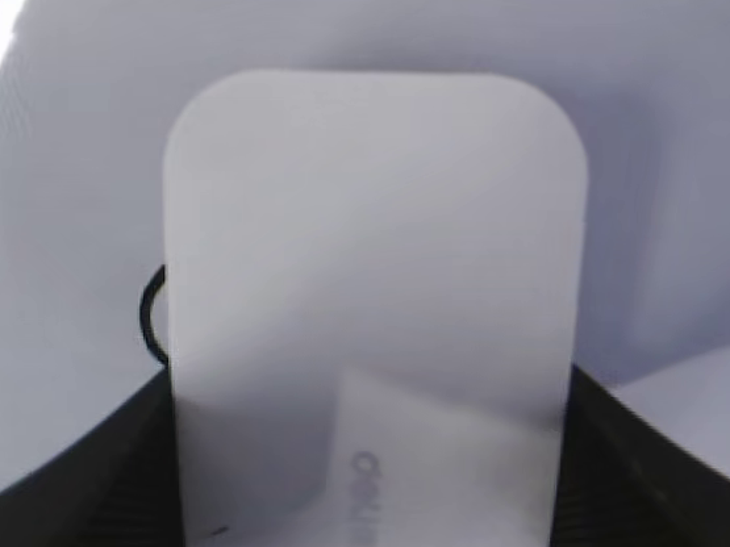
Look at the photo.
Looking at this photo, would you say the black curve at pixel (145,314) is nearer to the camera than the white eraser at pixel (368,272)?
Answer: Nope.
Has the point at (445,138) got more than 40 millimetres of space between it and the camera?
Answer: Yep.
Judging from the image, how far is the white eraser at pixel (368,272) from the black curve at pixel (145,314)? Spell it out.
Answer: Sixty-eight millimetres.
